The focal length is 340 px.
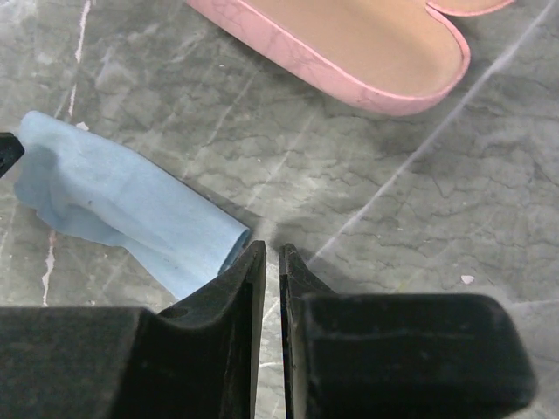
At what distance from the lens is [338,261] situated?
0.15m

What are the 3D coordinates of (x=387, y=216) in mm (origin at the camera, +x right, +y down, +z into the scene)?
(42, 4, 142)

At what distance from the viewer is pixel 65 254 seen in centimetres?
20.0

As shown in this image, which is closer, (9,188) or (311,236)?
(311,236)

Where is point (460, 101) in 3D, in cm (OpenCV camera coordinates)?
(6.6, -4.0, 12.9)

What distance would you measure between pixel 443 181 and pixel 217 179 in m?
0.10

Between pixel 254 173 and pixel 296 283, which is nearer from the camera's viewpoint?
pixel 296 283

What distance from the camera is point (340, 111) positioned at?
14.2 centimetres

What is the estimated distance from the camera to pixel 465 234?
5.29 inches

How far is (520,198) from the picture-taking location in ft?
0.42

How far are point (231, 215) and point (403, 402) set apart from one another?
0.444ft

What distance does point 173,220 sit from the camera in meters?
0.17

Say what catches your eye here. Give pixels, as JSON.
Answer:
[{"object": "pink case", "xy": [367, 44]}]

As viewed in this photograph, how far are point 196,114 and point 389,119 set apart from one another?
0.09 metres

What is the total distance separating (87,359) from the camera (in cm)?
3.4

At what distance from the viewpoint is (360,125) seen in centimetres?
14.1

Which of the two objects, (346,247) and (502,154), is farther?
(346,247)
